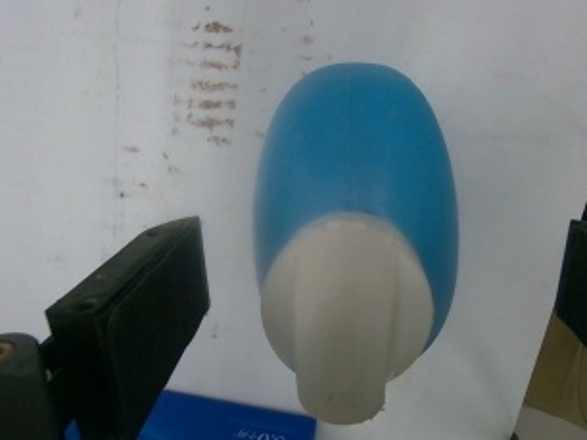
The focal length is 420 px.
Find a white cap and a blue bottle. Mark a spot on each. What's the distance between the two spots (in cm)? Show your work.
White cap: at (346, 310), depth ≈ 6.5 cm
Blue bottle: at (357, 214), depth ≈ 8.1 cm
Gap across the image ≈ 1.5 cm
Depth gap = 8.1 - 6.5 = 1.6 cm
Distance = √(gap across the image² + depth gap²) = √(1.5² + 1.6²) = 2.2 cm
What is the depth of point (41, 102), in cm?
26.3
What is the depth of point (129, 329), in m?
0.067
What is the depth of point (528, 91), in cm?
24.1
